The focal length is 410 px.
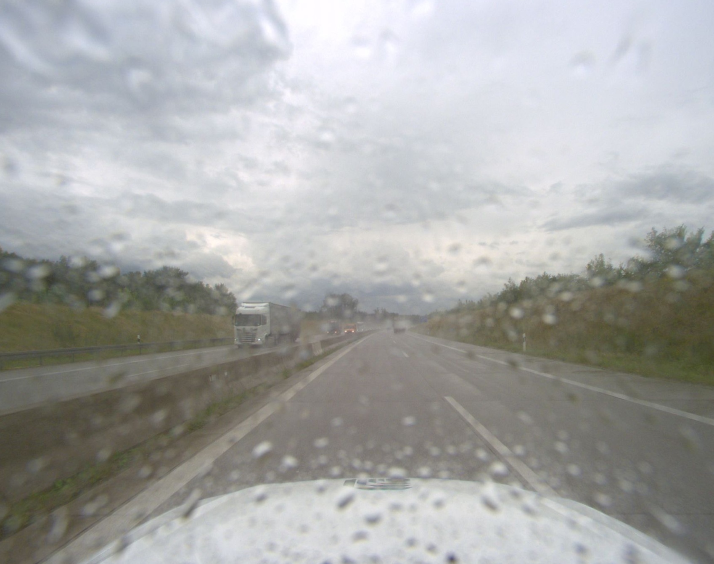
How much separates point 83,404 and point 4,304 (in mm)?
30261

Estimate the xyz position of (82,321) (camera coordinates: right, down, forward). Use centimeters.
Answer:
(-2083, 309, 3170)

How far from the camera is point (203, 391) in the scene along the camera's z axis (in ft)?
25.7

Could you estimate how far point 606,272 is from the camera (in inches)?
1412

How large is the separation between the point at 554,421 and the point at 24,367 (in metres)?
21.1

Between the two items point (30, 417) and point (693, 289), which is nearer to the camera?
point (30, 417)

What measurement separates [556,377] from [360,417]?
24.8ft

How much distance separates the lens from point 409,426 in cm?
570

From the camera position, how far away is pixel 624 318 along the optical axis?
23.1m

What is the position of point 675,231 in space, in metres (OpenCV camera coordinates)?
(20.47, -3.12, 25.87)

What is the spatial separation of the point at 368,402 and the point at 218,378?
2985mm

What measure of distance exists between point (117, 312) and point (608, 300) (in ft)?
135

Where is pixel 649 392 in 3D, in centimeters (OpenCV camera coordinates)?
(635, 237, 843)

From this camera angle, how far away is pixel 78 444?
4282 millimetres

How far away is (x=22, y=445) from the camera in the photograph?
145 inches

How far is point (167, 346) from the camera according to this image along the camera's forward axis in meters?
7.80

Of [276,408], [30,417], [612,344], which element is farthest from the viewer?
[612,344]

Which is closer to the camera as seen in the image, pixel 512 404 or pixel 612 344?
pixel 512 404

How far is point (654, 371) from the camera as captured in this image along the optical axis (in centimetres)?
1245

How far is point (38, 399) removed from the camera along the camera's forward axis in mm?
4106

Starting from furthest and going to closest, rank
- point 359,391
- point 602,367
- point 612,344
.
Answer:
point 612,344
point 602,367
point 359,391

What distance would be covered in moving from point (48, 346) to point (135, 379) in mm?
24019

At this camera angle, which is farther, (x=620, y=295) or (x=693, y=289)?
(x=620, y=295)
